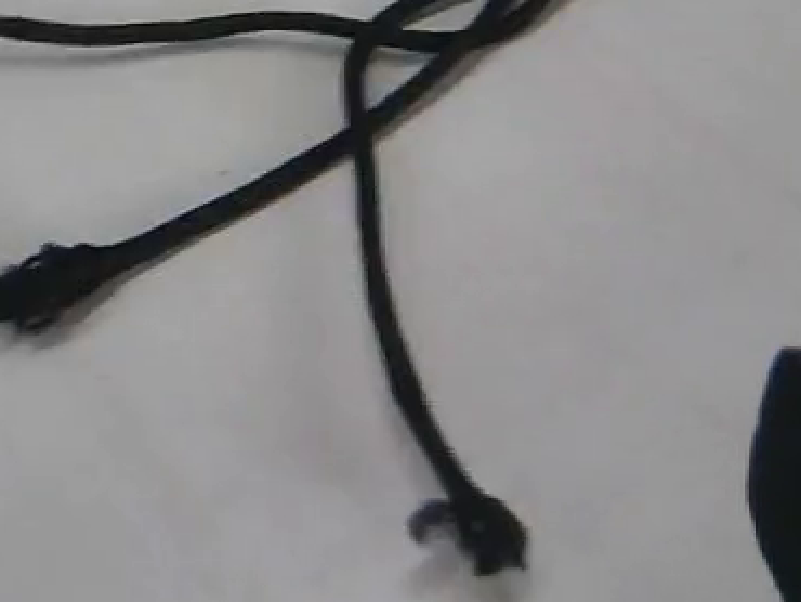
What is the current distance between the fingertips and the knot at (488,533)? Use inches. Around 5 inches.
